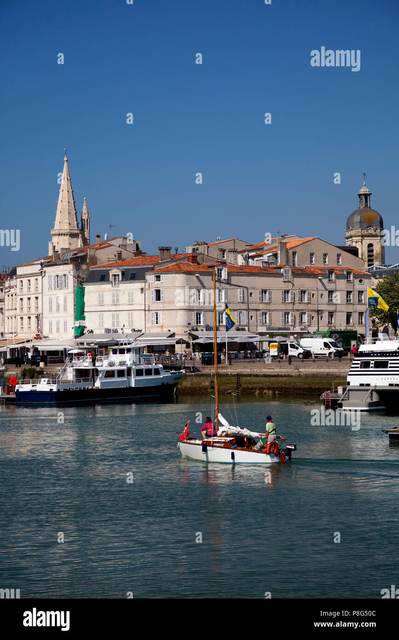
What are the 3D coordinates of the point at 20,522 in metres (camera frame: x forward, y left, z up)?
(24.16, 6.00, -6.82)

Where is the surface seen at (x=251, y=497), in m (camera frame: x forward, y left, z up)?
(27.16, -1.96, -6.69)

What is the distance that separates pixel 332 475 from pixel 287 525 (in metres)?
7.26

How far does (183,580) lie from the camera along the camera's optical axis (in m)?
18.7

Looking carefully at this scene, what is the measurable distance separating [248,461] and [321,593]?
14715 millimetres

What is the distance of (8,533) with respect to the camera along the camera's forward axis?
22.9m

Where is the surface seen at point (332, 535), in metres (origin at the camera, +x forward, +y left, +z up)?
(22.25, -4.11, -6.68)

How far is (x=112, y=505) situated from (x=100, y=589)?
8294mm

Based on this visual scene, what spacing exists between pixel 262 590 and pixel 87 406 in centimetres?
4526

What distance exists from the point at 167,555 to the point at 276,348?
52672 millimetres

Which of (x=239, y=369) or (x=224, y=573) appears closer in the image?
(x=224, y=573)

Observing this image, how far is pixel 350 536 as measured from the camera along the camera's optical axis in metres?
22.2

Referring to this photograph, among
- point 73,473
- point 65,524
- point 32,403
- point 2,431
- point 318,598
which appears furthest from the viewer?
point 32,403

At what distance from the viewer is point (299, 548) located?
21047 millimetres

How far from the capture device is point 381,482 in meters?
28.6

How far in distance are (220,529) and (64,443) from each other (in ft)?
64.3

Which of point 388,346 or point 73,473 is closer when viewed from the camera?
point 73,473

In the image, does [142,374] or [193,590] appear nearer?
[193,590]

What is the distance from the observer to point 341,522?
77.2 ft

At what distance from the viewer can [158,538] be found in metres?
22.2

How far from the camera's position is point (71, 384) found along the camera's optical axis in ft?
212

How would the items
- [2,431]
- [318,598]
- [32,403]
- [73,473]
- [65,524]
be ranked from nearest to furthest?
[318,598] → [65,524] → [73,473] → [2,431] → [32,403]

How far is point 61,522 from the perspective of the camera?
24.2 m
